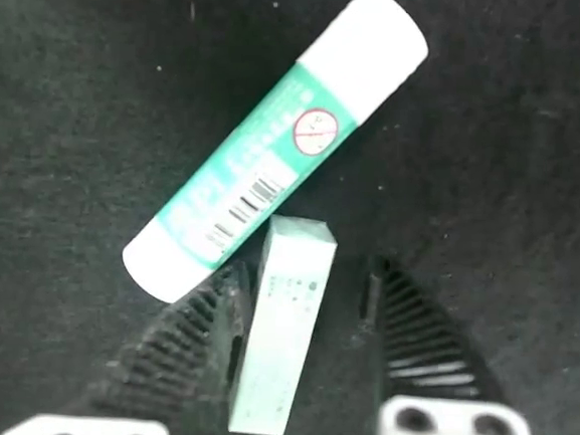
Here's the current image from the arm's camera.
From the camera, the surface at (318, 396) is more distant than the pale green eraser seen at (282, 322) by 2.8 centimeters.
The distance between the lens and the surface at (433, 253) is 13.6 centimeters.
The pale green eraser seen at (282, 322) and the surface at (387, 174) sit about 5.0 centimeters from each other.
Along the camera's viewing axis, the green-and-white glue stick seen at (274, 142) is 10.8 centimeters out.
